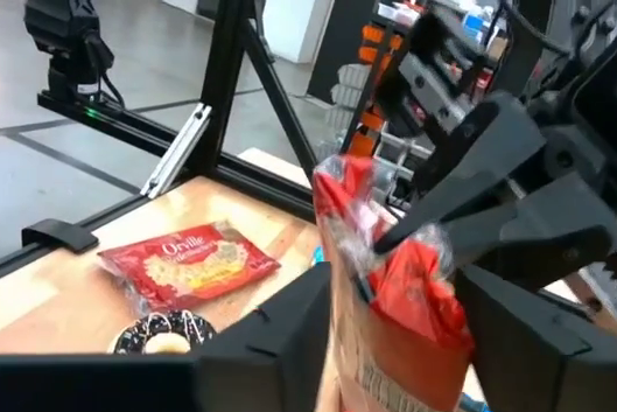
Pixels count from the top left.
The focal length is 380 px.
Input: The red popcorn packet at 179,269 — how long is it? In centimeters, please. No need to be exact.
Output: About 14 centimetres, I think.
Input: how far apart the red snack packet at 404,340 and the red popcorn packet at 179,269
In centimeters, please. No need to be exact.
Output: It comes to 33 centimetres.
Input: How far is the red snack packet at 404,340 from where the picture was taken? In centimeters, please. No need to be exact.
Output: Approximately 10 centimetres.
